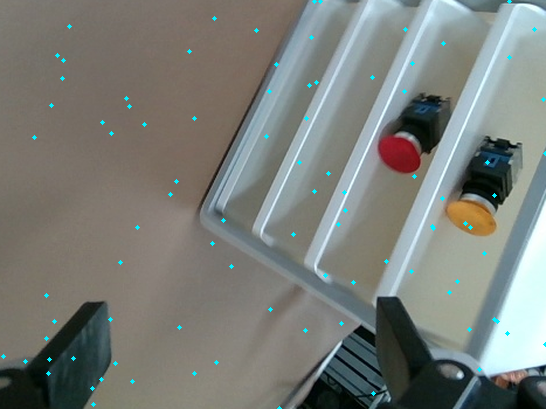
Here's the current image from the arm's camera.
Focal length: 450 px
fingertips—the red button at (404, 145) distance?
24 cm
